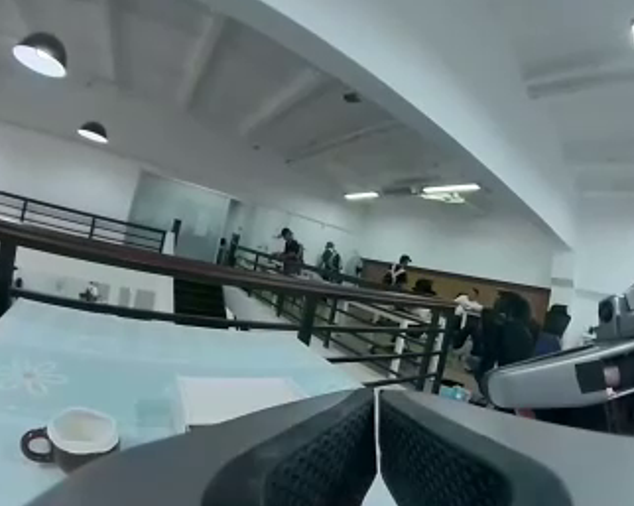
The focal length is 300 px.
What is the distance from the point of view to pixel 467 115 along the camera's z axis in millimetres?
1967

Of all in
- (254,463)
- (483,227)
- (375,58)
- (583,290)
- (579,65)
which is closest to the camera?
(254,463)

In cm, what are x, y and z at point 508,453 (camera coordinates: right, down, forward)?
(4.5, 5.1, 5.6)

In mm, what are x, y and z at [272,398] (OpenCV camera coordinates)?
(-93, 284, 560)

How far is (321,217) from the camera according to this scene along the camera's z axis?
6376 mm

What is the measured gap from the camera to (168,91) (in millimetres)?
5163

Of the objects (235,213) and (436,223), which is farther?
(235,213)

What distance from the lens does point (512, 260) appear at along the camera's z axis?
15.376ft

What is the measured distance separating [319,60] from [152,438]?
1.70 meters

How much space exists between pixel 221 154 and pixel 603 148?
276.00 inches

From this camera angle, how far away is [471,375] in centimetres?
342.1

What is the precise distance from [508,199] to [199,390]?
317.7 cm

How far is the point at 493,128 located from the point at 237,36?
340.5cm

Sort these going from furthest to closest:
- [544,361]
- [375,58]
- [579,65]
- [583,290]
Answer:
1. [583,290]
2. [579,65]
3. [375,58]
4. [544,361]

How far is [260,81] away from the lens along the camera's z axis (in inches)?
173.03

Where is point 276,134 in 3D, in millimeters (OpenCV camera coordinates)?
(-907, -2493, 6143)

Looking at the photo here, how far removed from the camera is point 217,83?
4.73 meters

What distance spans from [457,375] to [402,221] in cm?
359.2

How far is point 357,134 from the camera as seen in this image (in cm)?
501.9

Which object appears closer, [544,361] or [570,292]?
[544,361]

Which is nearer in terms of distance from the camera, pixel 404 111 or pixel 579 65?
pixel 404 111

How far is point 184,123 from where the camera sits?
19.274 feet

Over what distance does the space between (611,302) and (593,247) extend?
5532mm
